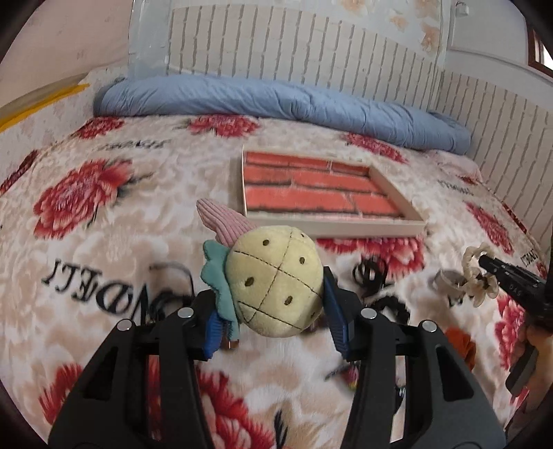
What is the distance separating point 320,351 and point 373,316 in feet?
0.47

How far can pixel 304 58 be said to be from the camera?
965 millimetres

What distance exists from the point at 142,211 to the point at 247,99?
0.65m

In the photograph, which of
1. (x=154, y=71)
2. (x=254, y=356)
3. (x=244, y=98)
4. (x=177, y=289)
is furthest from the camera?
(x=154, y=71)

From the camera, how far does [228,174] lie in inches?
15.34

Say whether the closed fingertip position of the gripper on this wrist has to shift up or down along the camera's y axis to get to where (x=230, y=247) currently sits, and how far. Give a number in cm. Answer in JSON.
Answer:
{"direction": "up", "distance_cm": 2.1}

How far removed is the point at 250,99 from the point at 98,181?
633mm

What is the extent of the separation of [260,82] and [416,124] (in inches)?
30.64

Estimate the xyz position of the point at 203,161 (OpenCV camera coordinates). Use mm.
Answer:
(-157, -127, 432)

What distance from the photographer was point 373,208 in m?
0.39

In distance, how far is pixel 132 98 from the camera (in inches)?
25.65

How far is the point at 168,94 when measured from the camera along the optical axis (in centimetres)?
67.8

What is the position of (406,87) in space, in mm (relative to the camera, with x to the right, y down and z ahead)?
(895, -905, 1050)

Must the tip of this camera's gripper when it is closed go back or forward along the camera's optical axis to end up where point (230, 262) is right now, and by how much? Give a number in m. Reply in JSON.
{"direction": "back", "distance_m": 0.037}

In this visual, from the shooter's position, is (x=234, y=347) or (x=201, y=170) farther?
(x=201, y=170)

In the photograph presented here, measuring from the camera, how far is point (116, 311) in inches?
6.49

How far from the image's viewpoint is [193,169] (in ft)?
1.31

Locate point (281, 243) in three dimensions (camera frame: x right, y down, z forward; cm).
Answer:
(0.2, 1.1, 9.9)

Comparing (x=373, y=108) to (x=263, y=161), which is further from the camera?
(x=373, y=108)

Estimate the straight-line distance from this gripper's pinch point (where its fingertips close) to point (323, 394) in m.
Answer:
0.13

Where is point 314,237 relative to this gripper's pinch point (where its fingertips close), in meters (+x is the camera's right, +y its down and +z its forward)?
(0.054, -0.010, 0.170)

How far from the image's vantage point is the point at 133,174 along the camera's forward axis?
35.5cm

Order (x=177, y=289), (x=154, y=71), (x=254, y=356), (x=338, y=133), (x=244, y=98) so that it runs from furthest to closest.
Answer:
(x=154, y=71) > (x=338, y=133) > (x=244, y=98) > (x=177, y=289) > (x=254, y=356)

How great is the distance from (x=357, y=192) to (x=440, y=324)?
31.0 centimetres

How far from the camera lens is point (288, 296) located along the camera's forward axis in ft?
0.29

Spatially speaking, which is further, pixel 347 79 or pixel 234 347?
pixel 347 79

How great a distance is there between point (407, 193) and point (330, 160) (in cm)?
23.2
